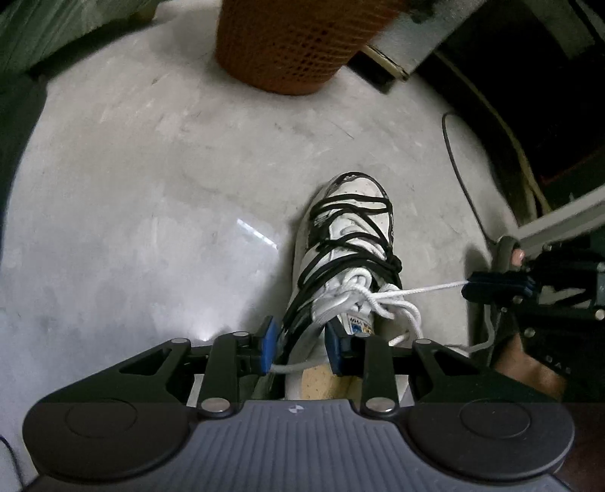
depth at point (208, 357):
95 millimeters
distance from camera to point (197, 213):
247 millimeters
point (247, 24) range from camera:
242 millimeters
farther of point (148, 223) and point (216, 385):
Point (148, 223)
